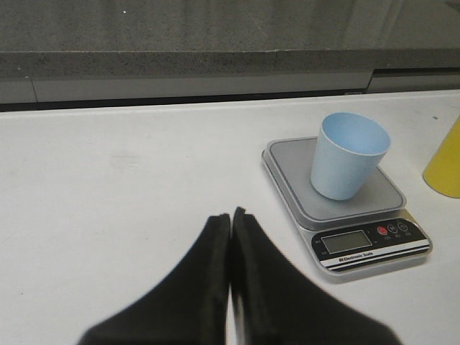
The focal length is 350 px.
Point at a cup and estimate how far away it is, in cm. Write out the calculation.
Location: (352, 144)
Opposite edges: (334, 199), (362, 115)
Size in pixels = sqrt((362 - 334)^2 + (199 - 115)^2) = 89 px
Actual size ≈ 10.2 cm
Depth = focal length * actual size / size in pixels = 350 * 10.2 / 89 = 40.1 cm
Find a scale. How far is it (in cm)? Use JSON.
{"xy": [364, 233], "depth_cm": 40.2}
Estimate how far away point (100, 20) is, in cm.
59.1
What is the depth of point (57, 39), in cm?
52.0
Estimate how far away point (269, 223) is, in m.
0.426
